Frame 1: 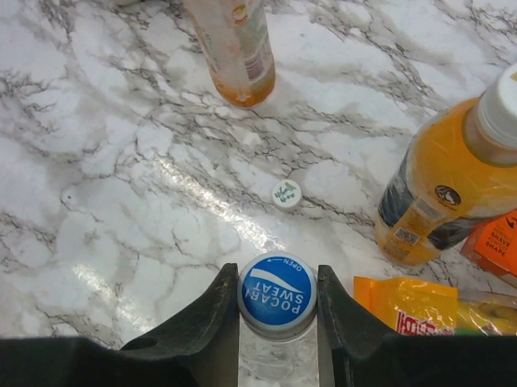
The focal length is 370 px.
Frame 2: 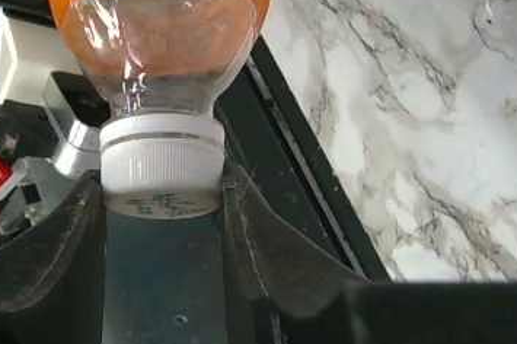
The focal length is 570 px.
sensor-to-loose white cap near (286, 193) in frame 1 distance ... 35 centimeters
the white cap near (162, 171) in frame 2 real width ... 3 centimeters
